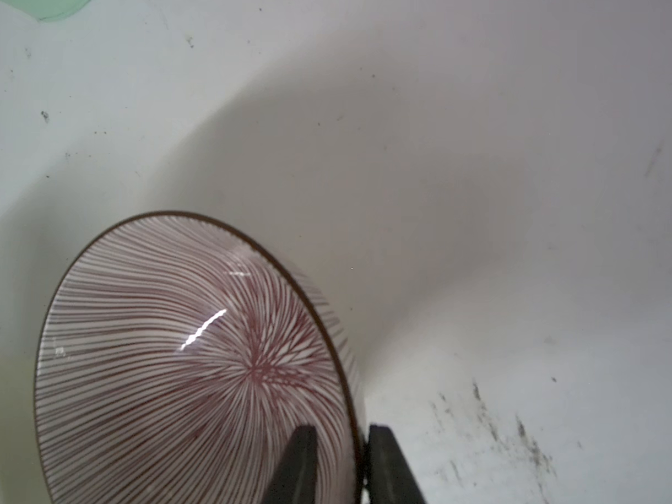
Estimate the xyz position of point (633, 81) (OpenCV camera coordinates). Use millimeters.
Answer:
(92, -49, 113)

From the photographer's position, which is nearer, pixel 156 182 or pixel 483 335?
pixel 483 335

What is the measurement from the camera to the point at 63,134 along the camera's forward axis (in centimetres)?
20.1

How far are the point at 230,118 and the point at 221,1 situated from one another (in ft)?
0.164

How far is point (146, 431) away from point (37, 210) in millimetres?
153

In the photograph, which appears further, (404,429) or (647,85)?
(404,429)

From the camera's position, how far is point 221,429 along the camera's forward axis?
5.39 inches

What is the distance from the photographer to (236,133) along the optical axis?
0.532 feet

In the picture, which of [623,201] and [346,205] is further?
[346,205]

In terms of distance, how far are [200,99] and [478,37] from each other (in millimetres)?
120

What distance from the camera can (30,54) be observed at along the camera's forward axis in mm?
209

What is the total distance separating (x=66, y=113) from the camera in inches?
7.87

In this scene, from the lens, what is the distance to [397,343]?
0.142m

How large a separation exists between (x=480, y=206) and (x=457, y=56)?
5.1 centimetres

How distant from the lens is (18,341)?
22.0 centimetres

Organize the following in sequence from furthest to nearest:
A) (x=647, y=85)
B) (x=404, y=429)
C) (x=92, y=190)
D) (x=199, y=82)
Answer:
(x=92, y=190)
(x=199, y=82)
(x=404, y=429)
(x=647, y=85)

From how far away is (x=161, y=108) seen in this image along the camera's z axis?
17.7cm

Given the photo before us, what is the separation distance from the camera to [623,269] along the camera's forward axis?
0.383ft

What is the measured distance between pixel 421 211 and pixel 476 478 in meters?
0.091

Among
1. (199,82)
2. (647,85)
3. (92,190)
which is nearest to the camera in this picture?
(647,85)

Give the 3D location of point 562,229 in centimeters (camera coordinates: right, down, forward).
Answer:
(7.4, -0.7, 12.2)

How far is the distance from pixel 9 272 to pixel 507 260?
27.1 centimetres

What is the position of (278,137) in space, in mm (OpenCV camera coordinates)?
(-24, -45, 155)
